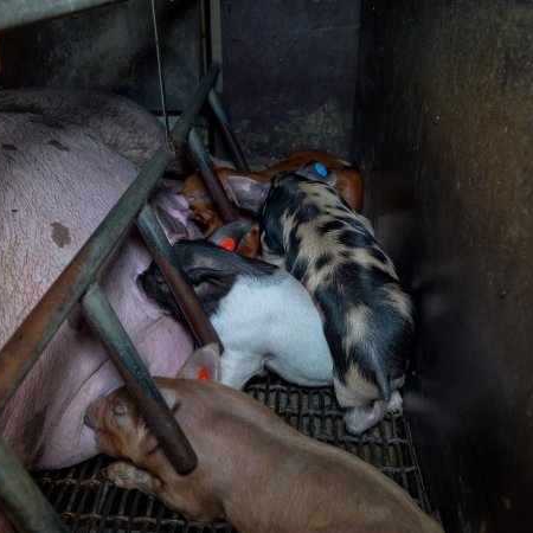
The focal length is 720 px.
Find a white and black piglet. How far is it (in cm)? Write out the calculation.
Pixel: (339, 284)
Edge pixels: (284, 173), (398, 410)
Size in the image = sqrt((398 - 284)**2 + (410 - 173)**2) = 263 px
Real size ~ 36.0 cm
Distance = focal length * real size / size in the image = 720 * 36.0 / 263 = 98.6 cm
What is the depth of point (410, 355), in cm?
92.7
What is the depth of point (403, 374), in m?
0.94
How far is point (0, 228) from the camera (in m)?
0.86
